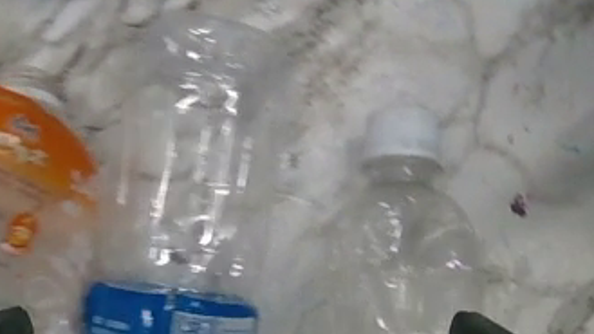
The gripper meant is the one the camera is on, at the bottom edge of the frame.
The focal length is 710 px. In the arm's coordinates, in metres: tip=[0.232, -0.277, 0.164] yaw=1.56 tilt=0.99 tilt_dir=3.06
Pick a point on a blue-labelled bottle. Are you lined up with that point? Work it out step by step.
Blue-labelled bottle: pixel (170, 315)
Going straight down, the gripper lands at: (222, 323)
Error right in the picture: about -0.017 m
Error up in the picture: about 0.003 m
Picture right, in the arm's axes = (cos(yaw), sin(yaw)) = (cos(1.56), sin(1.56)) = (0.011, 1.000)
Picture up, in the arm's axes = (-sin(yaw), cos(yaw)) = (-1.000, 0.011)
Move = error right * picture right + error up * picture up = -0.017 * (0.011, 1.000) + 0.003 * (-1.000, 0.011) = (-0.003, -0.017) m
New position = tip + move = (0.232, -0.277) + (-0.003, -0.017) = (0.229, -0.294) m
Length of the move = sqrt((-0.003)^2 + (-0.017)^2) = 0.017 m
Lined up (within 0.02 m)? 0.017 < 0.02, so yes
